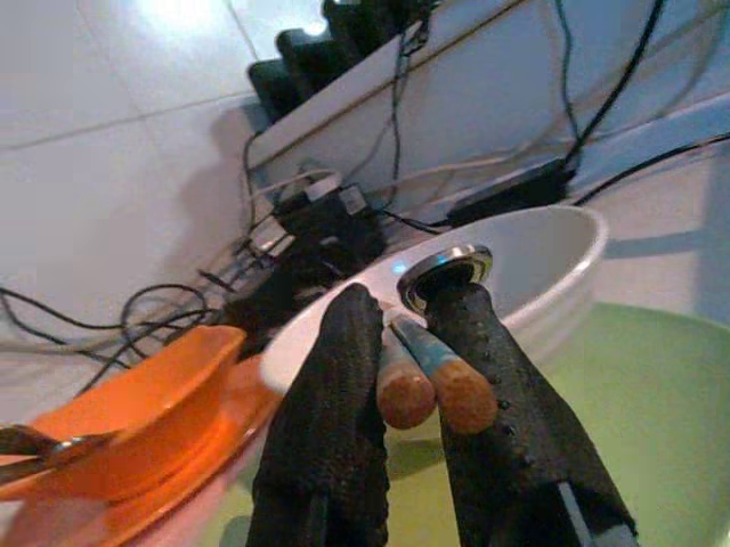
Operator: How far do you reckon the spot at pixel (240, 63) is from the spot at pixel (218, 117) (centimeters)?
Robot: ~13 centimeters
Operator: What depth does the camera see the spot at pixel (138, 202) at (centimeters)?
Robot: Maybe 64 centimeters.
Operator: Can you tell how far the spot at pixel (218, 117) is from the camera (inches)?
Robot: Its depth is about 30 inches.
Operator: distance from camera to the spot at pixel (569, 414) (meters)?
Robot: Close to 0.06 meters.
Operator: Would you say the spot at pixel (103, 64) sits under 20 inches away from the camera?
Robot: no
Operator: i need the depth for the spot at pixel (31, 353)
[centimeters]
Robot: Around 52 centimeters.
